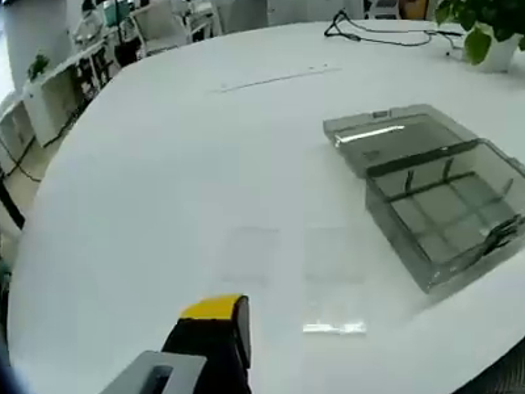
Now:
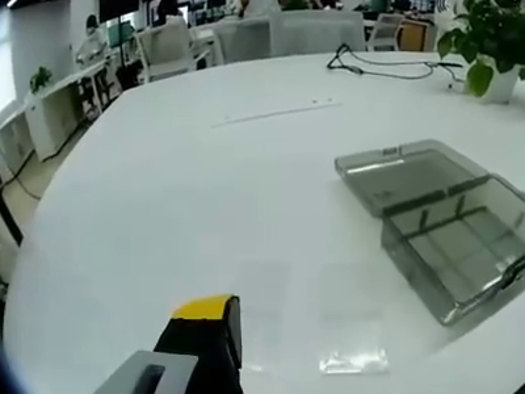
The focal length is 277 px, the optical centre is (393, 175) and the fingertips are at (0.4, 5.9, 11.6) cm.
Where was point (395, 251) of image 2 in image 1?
[379, 213]
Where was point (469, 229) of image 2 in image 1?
[455, 193]
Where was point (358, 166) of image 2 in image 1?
[348, 130]
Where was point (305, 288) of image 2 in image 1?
[288, 251]
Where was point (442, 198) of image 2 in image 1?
[429, 161]
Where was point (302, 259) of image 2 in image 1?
[286, 223]
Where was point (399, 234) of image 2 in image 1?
[383, 196]
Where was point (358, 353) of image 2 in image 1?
[340, 318]
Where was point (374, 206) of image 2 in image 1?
[359, 167]
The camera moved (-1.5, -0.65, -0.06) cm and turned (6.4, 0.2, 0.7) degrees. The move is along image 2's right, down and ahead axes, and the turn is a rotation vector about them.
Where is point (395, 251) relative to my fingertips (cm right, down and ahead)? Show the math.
Same point in image 1: (379, 213)
Lens distortion: small
Corrected for the turn = (379, 213) rotated by (-6.4, -0.2, -0.7) degrees = (378, 245)
Parallax in x = 378 − 395 = -17 px
Pixels from centre = 378 − 393 = -15 px
Depth = (focal length × move right − pixels from centre × move ahead) / parallax = (277 × (-1.5) − (-15) × (-0.06)) / (-17) = (-415.5 − 0.9) / (-17) = -416.4 / (-17) = 24.5 cm
Right of the camera ≈ 0.2 cm
Down from the camera ≈ 6.9 cm
From the fingertips = (right, down, depth) − fingertips = (0.2, 6.9, 24.5) − (0.4, 5.9, 11.6) = (-0.2, 1.0, 12.9) cm
Between the fingers? no
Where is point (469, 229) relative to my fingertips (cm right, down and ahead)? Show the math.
Same point in image 1: (455, 193)
Lens distortion: too large to triangulate
Depth ≈ 30.3 cm
Right of the camera ≈ 8.6 cm
Down from the camera ≈ 6.1 cm
From the fingertips = (right, down, depth) − fingertips = (8.6, 6.1, 30.3) − (0.4, 5.9, 11.6) = (8.2, 0.2, 18.7) cm
Between the fingers? no
